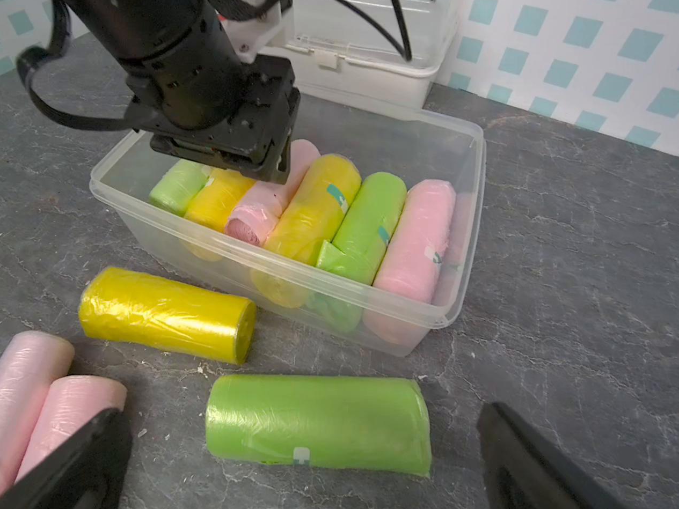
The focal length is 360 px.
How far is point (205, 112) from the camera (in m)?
0.222
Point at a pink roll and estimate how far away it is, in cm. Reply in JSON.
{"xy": [256, 215], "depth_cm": 31.5}
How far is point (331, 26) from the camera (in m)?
0.450
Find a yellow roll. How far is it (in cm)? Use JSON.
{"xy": [159, 313], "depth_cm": 27.1}
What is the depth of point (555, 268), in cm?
34.6
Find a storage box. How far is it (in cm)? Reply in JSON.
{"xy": [413, 143], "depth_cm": 36.7}
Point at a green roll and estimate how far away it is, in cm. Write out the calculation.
Pixel: (334, 422)
Opposite edges: (206, 410), (429, 429)
Span in the image = sqrt((429 - 206)^2 + (429 - 410)^2) = 224 px
Physical span: about 14.2 cm
Distance = focal length * physical span / span in the image = 360 * 14.2 / 224 = 22.8 cm
